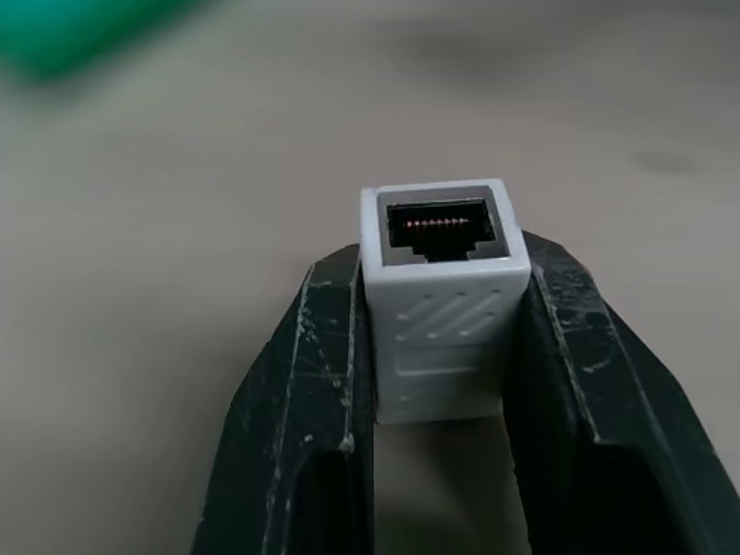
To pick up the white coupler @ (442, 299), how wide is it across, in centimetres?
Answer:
About 1.9 centimetres across.
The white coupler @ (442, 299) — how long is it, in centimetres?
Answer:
About 3.5 centimetres, I think.
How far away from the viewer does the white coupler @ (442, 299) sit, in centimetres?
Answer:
Roughly 7.3 centimetres.
